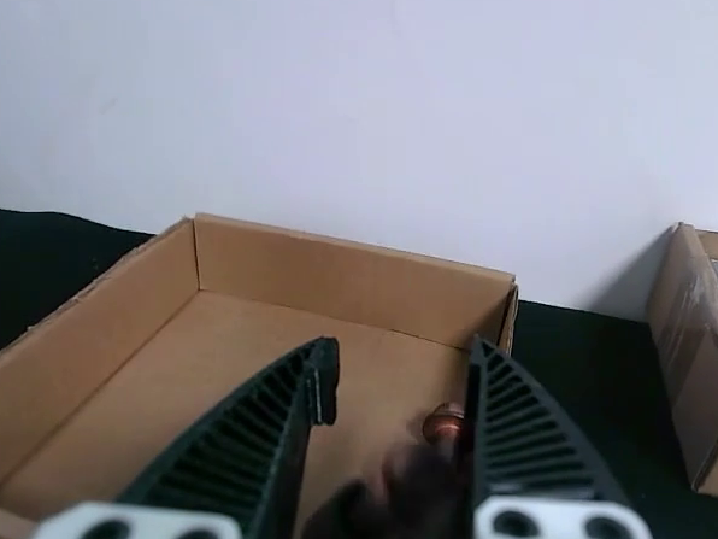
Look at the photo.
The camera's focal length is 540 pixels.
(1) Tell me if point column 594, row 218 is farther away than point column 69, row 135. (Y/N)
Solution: N
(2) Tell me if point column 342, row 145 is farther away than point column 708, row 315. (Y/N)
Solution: Y
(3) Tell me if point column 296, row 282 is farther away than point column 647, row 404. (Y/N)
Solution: Y
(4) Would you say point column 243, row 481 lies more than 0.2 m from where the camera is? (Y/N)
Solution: N
